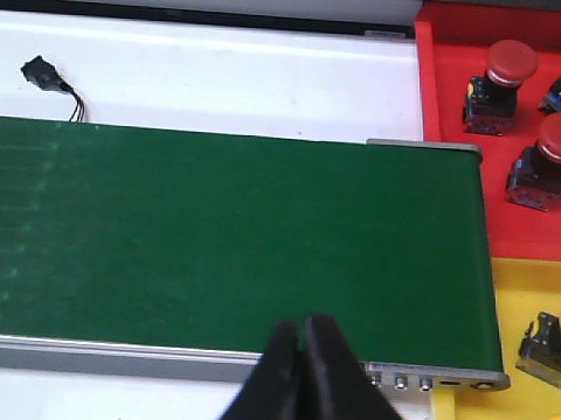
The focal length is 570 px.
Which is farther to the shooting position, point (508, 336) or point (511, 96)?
point (511, 96)

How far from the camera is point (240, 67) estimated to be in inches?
20.11

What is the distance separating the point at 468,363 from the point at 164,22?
0.40 m

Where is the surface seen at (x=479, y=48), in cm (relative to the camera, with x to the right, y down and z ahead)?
(18.3, -14.9, 52.1)

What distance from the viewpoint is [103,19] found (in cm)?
53.7

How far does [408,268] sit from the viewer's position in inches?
13.48

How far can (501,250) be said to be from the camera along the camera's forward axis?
0.39m

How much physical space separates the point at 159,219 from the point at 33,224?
0.247ft

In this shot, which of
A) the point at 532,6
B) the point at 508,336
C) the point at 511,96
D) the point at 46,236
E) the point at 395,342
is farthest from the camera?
the point at 532,6

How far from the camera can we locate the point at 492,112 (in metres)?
0.45

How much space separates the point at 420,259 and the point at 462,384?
7.5 centimetres

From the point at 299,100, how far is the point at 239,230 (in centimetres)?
17.8

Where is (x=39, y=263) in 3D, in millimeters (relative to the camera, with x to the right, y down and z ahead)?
(-142, 31, 347)

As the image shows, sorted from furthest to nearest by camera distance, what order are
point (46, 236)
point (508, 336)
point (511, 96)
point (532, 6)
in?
point (532, 6), point (511, 96), point (508, 336), point (46, 236)

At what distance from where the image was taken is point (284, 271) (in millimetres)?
343

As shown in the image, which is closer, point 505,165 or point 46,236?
point 46,236

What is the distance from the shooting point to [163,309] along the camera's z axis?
33.2cm

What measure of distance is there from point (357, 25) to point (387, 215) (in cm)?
24.7

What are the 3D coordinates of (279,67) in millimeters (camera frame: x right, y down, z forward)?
(0, -128, 511)

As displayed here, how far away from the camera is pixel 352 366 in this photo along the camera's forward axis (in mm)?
91

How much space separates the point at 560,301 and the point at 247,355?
0.756 feet

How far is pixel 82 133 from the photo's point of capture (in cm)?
39.1

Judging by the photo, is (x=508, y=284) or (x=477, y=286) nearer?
(x=477, y=286)
